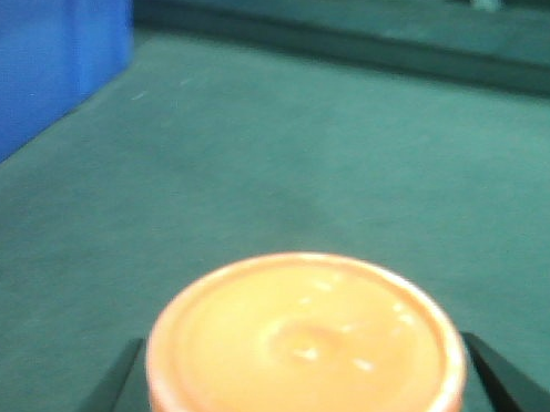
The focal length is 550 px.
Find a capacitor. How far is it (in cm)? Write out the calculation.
Pixel: (305, 363)
Opposite edges: (148, 379), (466, 379)
Apparent size = 466 - 148 = 318 px
Real size ≈ 4.5 cm
Distance = focal length × real size / apparent size = 550 × 4.5 / 318 = 7.8 cm
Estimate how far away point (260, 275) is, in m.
0.10
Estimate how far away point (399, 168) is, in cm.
54.8
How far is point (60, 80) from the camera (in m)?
0.54
